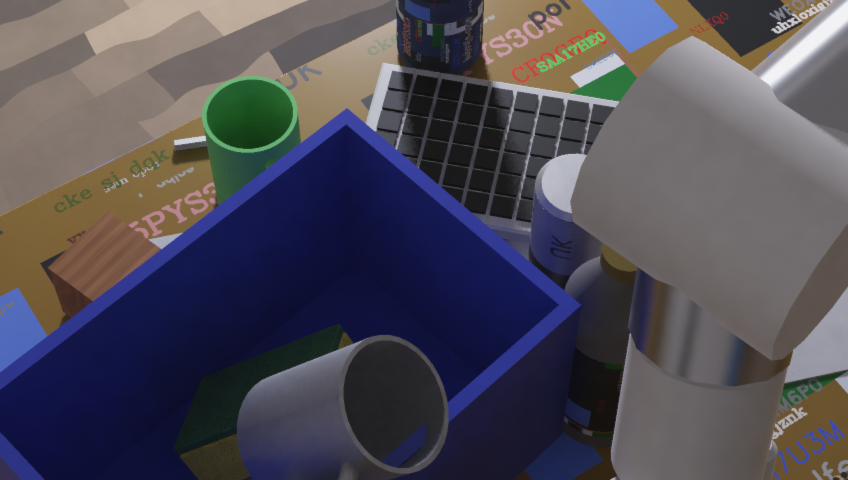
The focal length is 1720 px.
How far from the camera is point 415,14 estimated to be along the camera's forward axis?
124.4 centimetres

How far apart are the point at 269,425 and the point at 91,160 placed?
1.164 metres

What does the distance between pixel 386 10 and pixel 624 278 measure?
4.052ft

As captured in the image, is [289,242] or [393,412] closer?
[393,412]

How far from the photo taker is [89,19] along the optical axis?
2167mm

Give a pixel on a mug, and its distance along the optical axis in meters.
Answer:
[248, 126], 1.229 meters

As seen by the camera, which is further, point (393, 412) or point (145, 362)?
point (145, 362)

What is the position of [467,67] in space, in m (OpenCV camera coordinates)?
(0.033, -0.130, 1.299)

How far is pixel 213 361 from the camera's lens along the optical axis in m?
1.141

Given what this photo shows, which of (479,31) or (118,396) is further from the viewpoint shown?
(479,31)

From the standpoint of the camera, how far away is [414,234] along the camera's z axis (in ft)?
3.591

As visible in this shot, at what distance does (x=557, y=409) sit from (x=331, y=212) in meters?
0.196

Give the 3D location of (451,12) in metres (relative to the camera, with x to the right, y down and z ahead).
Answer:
(0.020, -0.164, 1.235)

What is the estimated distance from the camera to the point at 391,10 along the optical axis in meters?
2.174

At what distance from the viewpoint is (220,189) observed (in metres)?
1.209

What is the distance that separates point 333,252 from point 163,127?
3.122 ft

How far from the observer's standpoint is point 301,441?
3.037 feet

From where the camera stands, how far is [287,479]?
0.949 metres
